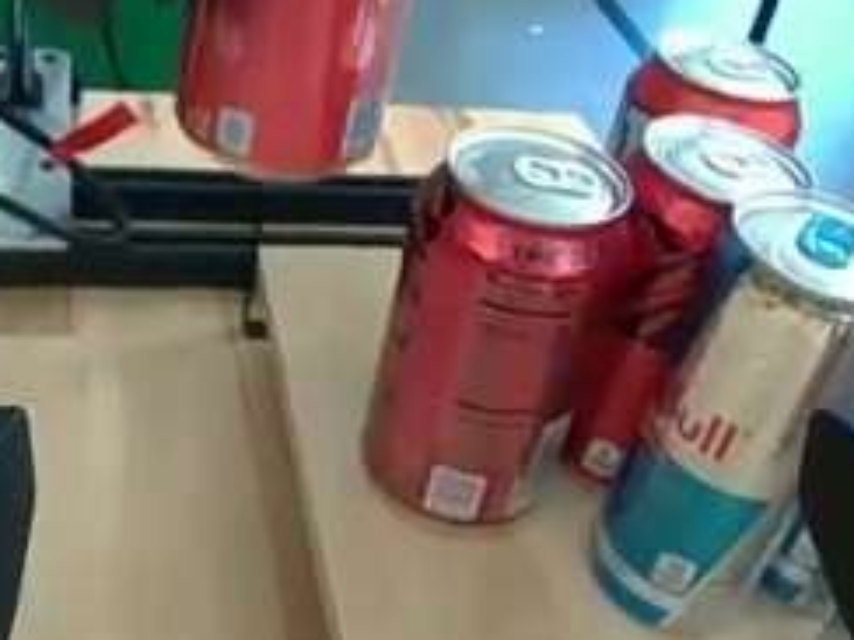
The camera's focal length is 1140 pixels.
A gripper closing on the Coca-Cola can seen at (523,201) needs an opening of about 2.2 inches.
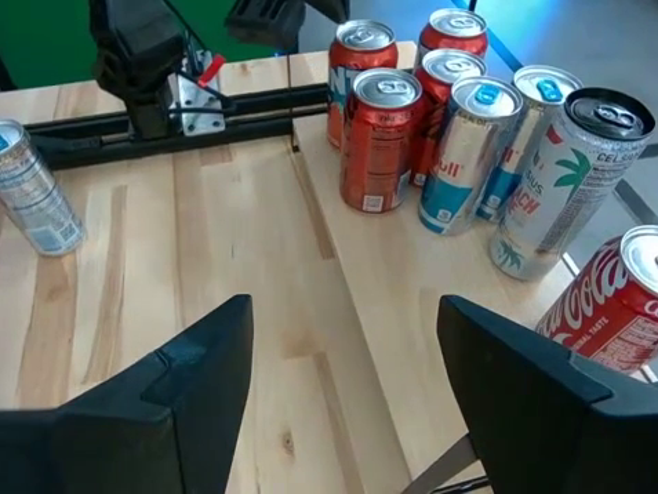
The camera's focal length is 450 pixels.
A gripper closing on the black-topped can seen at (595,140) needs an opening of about 2.1 inches.
